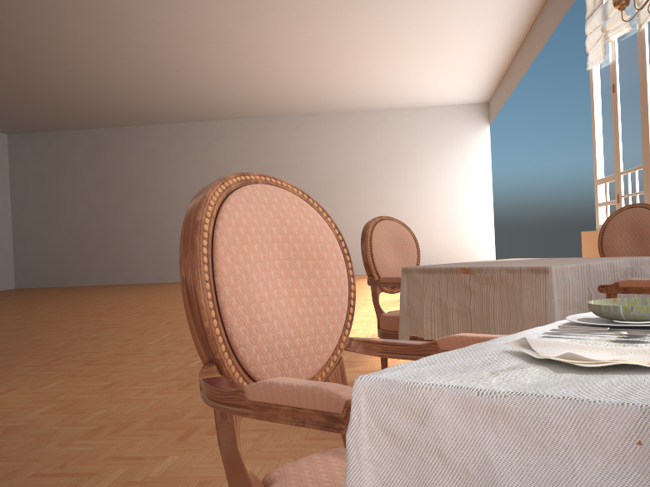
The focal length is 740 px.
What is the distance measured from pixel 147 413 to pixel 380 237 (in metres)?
1.47

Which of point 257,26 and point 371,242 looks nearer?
point 371,242

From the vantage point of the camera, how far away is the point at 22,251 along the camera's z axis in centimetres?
1912

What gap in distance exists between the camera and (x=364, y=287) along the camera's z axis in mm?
12873

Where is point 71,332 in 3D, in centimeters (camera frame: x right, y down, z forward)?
(-262, 92, 763)

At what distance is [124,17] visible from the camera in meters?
10.1

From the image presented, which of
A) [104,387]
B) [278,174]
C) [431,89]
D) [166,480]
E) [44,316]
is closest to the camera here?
[166,480]

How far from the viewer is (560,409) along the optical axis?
536 millimetres

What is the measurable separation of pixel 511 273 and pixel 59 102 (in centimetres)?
1446

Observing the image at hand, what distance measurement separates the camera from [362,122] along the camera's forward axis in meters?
18.1

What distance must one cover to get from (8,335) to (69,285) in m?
11.8

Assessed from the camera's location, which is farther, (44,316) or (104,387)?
(44,316)

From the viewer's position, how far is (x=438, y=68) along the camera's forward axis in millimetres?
13979

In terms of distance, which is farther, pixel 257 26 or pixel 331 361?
pixel 257 26

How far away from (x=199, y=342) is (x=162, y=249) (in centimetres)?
1797

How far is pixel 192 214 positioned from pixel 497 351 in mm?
599

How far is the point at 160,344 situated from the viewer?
20.8ft

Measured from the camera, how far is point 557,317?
2.65 metres

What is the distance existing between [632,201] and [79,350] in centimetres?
484

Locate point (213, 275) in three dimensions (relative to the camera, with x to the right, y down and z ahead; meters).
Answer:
(-0.18, 0.05, 1.19)

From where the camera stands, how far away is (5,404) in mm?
4034

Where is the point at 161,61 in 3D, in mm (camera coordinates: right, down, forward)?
(-2759, -3074, 12482)

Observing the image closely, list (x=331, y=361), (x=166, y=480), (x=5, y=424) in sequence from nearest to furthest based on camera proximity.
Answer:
(x=331, y=361), (x=166, y=480), (x=5, y=424)
